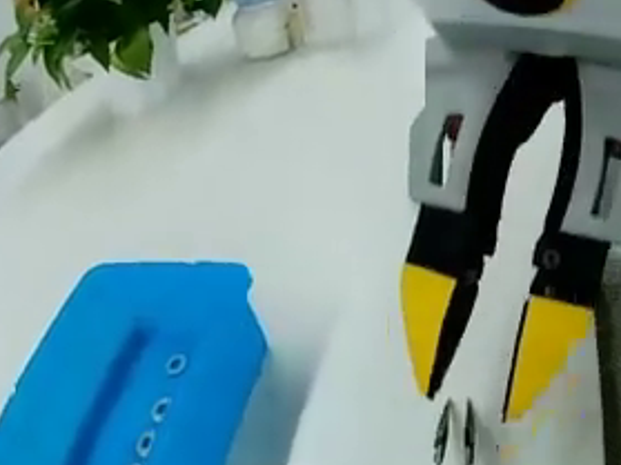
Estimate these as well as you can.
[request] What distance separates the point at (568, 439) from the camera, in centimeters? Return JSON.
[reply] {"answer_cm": 16.1}
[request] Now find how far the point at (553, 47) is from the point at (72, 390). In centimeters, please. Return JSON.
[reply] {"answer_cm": 27.6}
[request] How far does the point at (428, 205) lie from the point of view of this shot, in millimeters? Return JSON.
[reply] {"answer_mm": 157}
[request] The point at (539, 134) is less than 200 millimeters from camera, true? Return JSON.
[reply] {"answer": false}
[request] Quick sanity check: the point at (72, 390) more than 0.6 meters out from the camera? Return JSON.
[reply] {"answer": false}
